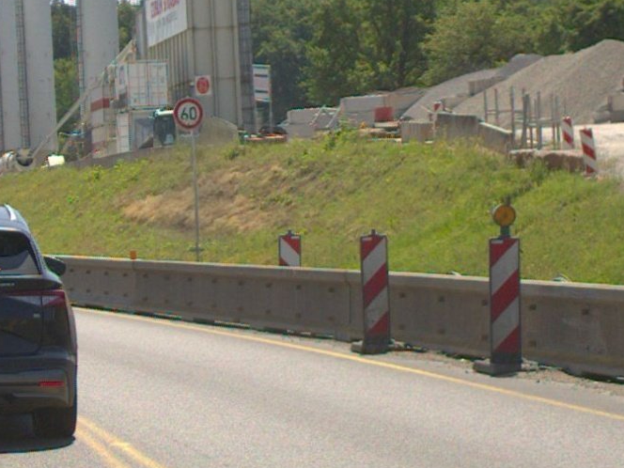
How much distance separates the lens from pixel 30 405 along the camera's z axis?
20.3 meters

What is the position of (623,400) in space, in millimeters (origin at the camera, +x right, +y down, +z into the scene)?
(2375, 1268, 24812)

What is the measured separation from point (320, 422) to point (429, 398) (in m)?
2.58

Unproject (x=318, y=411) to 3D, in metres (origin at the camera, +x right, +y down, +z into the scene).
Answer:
(0.04, 1.32, 24.20)

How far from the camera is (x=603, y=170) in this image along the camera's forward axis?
71211 mm

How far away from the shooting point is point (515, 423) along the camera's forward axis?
22.8 m

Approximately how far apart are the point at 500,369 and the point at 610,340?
4.46ft

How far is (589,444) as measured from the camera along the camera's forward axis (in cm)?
2080

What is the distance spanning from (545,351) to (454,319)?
169 inches

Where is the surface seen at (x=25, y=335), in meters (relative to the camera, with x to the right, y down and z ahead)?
(-1.78, 0.63, 19.99)

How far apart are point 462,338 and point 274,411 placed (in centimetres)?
846

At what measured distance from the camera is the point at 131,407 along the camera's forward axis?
82.1ft

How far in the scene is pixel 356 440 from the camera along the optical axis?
839 inches

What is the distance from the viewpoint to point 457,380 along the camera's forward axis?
28517 millimetres

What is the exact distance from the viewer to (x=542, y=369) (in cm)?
2875

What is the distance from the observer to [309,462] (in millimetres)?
19498
